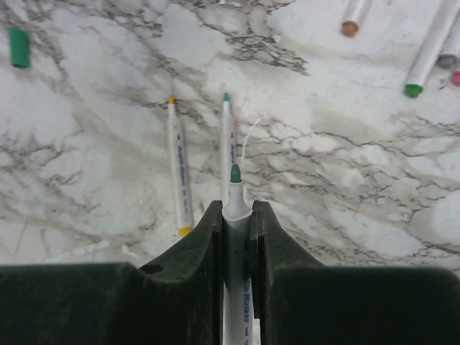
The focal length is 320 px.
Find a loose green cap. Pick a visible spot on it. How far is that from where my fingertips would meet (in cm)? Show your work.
Where the fingertips would meet: pixel (240, 207), depth ≈ 14.9 cm
Loose green cap: pixel (20, 47), depth ≈ 26.1 cm
Forward = object depth − fingertip depth = 26.1 − 14.9 = 11.2 cm
Right of the fingertips ≈ -19.1 cm
Down from the fingertips ≈ -12.0 cm
Total distance = √(forward² + right² + down²) = √(11.2² + (-19.1)² + (-12.0)²) = 25.2 cm
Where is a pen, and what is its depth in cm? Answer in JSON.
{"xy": [235, 192], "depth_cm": 13.2}
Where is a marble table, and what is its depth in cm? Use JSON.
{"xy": [334, 175], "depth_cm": 24.8}
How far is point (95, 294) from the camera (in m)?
0.03
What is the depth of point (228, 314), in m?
0.12
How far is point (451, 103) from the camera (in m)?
0.24
